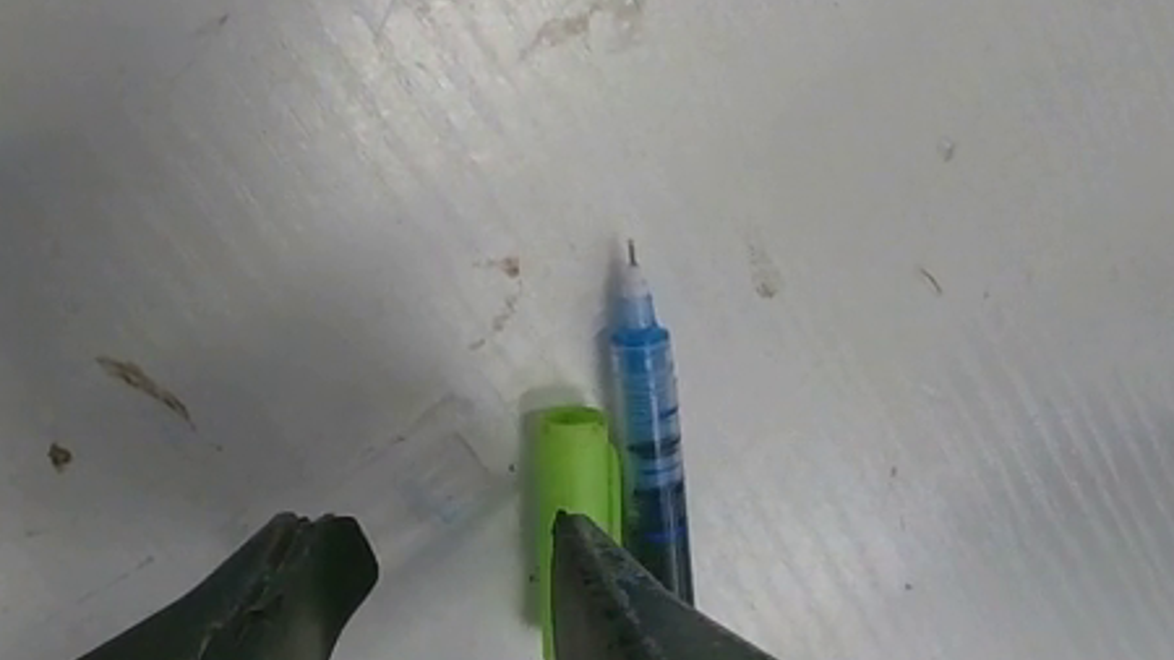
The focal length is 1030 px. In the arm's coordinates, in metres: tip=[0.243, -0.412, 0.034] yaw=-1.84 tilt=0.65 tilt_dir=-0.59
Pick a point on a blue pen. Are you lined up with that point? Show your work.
Blue pen: pixel (640, 348)
Where the gripper would land, going straight down: (418, 503)
Gap right in the picture ~ 0.033 m
Gap up in the picture ~ 0.025 m
Picture right, in the arm's axes = (cos(yaw), sin(yaw)) = (cos(-1.84), sin(-1.84)) = (-0.266, -0.964)
Picture up, in the arm's axes = (-sin(yaw), cos(yaw)) = (0.964, -0.266)
Move = gap right * picture right + gap up * picture up = 0.033 * (-0.266, -0.964) + 0.025 * (0.964, -0.266) = (0.015, -0.038) m
Target = tip + move = (0.243, -0.412) + (0.015, -0.038) = (0.258, -0.450) m
Length of the move = sqrt(0.015**2 + (-0.038)**2) = 0.041 m
Lined up (within 0.02 m)? 0.041 >= 0.02, so no
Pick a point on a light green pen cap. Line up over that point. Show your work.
Light green pen cap: pixel (572, 455)
Where the gripper would land, going straight down: (418, 503)
Gap right in the picture ~ 0.023 m
Gap up in the picture ~ 0.008 m
Picture right, in the arm's axes = (cos(yaw), sin(yaw)) = (cos(-1.84), sin(-1.84)) = (-0.266, -0.964)
Picture up, in the arm's axes = (-sin(yaw), cos(yaw)) = (0.964, -0.266)
Move = gap right * picture right + gap up * picture up = 0.023 * (-0.266, -0.964) + 0.008 * (0.964, -0.266) = (0.002, -0.024) m
Target = tip + move = (0.243, -0.412) + (0.002, -0.024) = (0.245, -0.436) m
Length of the move = sqrt(0.002**2 + (-0.024)**2) = 0.024 m
Already lined up (within 0.02 m)? 0.024 >= 0.02, so no
